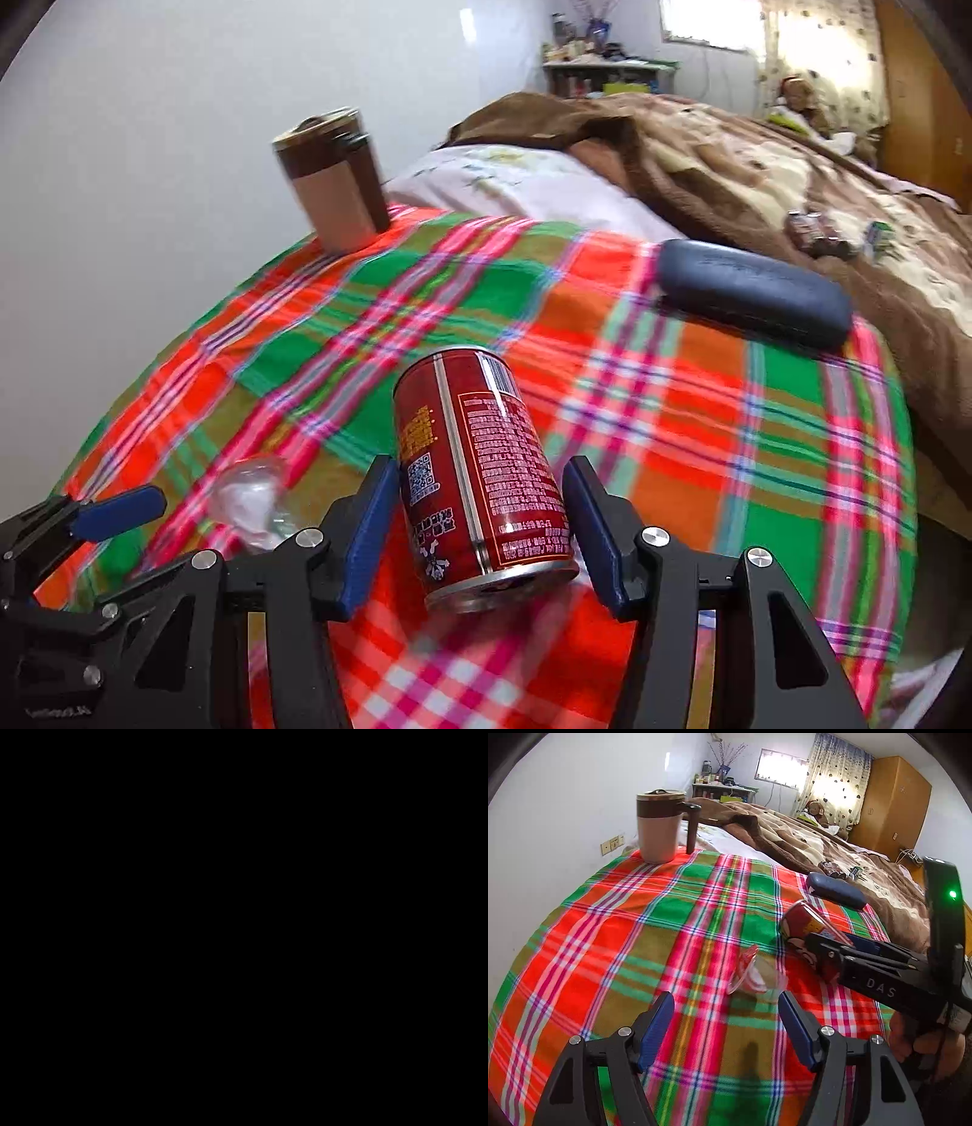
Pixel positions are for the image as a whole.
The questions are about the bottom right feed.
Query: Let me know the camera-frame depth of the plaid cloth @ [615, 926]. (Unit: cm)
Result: Maybe 18.1 cm.
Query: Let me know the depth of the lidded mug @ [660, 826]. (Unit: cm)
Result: Maybe 24.1 cm.
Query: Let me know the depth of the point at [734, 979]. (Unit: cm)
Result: Maybe 15.6 cm.
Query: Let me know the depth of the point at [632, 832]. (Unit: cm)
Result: Maybe 112.0 cm.
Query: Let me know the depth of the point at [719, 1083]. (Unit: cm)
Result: Maybe 10.6 cm.
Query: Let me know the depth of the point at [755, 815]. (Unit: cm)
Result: Maybe 63.7 cm.
